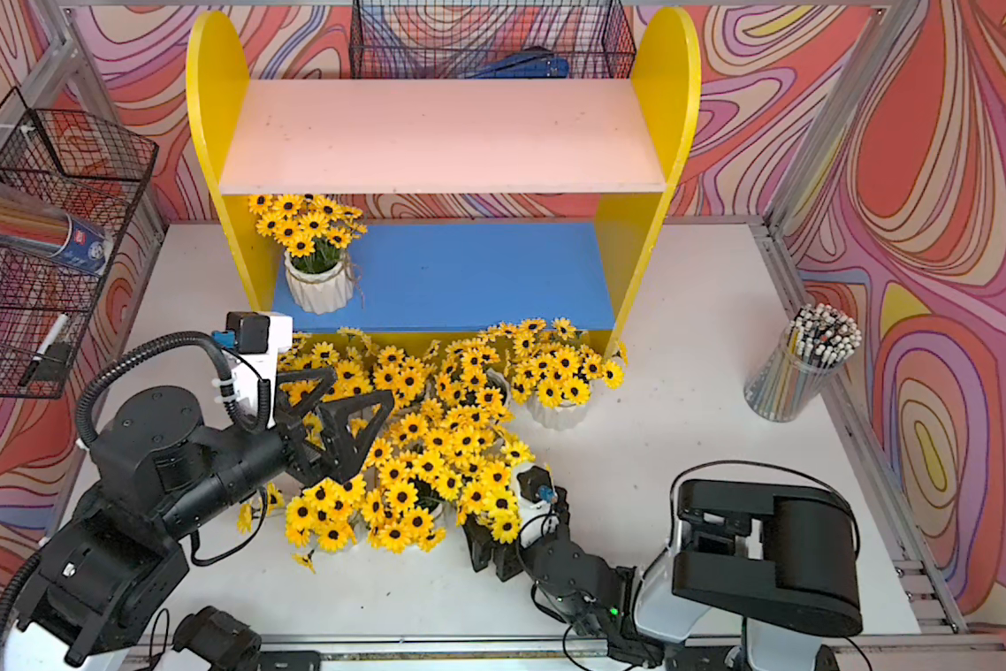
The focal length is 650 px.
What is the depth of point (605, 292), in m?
0.944
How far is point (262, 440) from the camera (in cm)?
52.7
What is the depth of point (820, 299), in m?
1.142
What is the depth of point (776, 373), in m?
0.915
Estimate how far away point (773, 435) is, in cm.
96.4
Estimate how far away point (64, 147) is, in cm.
98.0
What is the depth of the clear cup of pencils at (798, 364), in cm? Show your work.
Real size ≈ 20.9 cm
Endpoints: (752, 418), (843, 310)
Size in the image = √((843 − 752)² + (418 − 310)²) = 141 px
Depth = focal length × real size ÷ size in the image = 650 × 20.9 ÷ 141 = 96.3 cm
